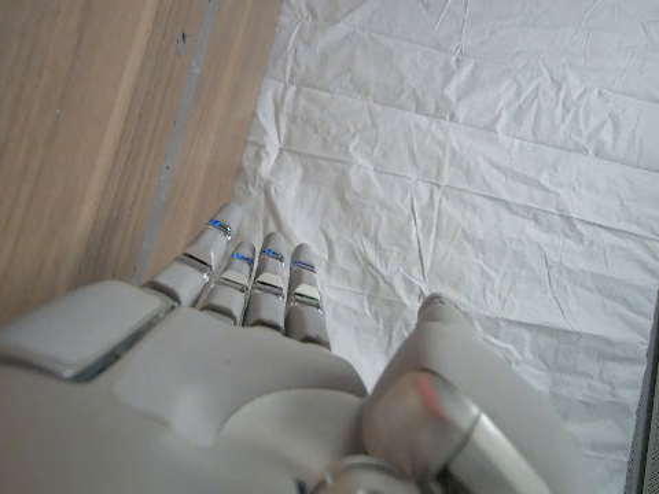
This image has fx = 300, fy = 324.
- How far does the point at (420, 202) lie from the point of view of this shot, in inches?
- 22.0 inches.
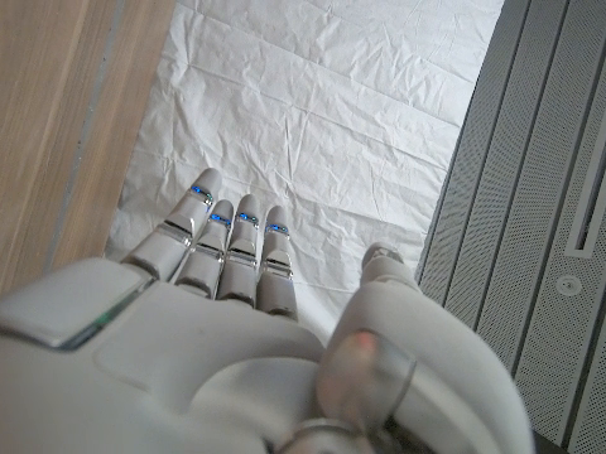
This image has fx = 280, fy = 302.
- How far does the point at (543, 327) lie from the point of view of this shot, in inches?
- 47.4 inches.
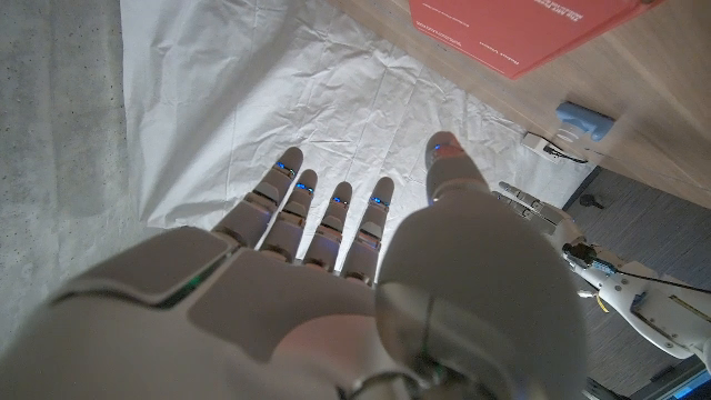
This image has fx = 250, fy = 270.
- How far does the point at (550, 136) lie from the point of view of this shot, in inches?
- 32.2 inches.
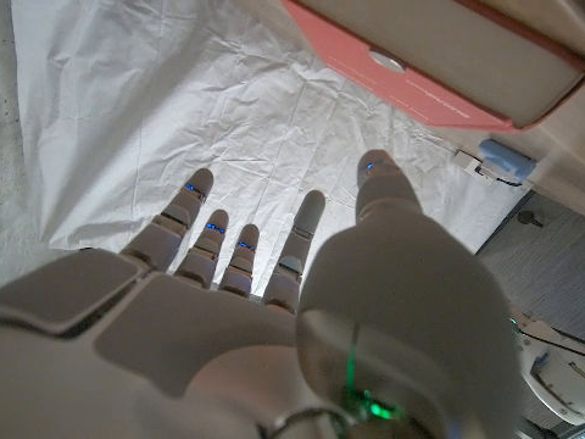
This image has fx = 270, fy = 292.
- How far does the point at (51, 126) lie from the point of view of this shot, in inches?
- 28.1 inches.
